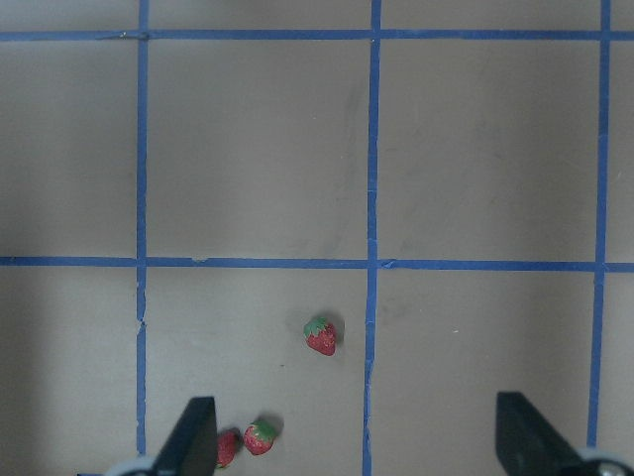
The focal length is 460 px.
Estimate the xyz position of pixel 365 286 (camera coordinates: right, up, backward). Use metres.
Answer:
(0.049, -0.049, -0.480)

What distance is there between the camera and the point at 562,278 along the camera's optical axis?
475mm

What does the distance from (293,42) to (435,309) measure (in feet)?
1.02

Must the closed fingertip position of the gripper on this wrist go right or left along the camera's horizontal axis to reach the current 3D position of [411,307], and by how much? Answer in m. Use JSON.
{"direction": "right", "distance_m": 0.085}

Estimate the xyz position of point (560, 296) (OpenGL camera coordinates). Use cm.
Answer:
(25.0, -5.8, -47.6)

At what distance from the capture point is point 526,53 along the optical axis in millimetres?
465

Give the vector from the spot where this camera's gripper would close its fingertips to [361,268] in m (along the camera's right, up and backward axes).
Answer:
(0.032, 0.028, -0.319)

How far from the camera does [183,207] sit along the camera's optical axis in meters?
0.48

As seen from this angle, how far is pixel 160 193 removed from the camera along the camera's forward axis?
48.0 centimetres

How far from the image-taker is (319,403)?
19.19 inches

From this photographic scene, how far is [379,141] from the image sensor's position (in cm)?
47.3

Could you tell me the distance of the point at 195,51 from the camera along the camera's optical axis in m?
0.47

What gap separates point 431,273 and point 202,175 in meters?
0.26

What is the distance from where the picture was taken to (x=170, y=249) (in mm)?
482

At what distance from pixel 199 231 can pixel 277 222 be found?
0.08 metres

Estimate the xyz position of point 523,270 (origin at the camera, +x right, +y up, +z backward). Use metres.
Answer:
(0.212, -0.032, -0.475)

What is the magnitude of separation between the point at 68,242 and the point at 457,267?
0.41 m

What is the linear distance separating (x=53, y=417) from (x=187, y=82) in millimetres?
384

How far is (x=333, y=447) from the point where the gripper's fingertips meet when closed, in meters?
0.37

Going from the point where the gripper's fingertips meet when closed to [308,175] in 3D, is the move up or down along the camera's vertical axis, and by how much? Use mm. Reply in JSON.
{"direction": "up", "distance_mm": 124}

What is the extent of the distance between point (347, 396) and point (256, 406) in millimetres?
97

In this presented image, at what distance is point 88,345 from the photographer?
1.601 feet
